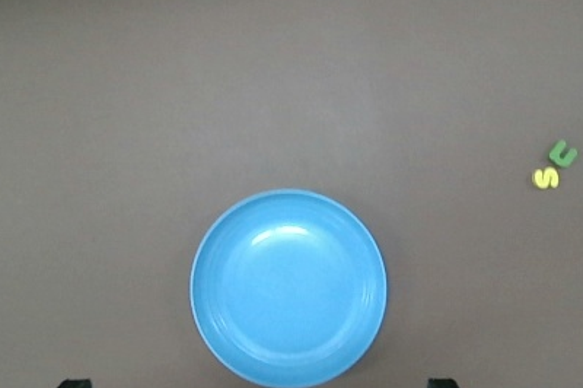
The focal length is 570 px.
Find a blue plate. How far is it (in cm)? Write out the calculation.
Position in the image: (287, 283)
Endpoints: (191, 289), (385, 289)
Apparent size = 385 - 191 = 194 px
True size ≈ 19.6 cm
Depth = focal length × true size / apparent size = 570 × 19.6 / 194 = 57.6 cm
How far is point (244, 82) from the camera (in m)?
0.607
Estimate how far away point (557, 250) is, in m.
0.588
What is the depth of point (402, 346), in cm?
58.4
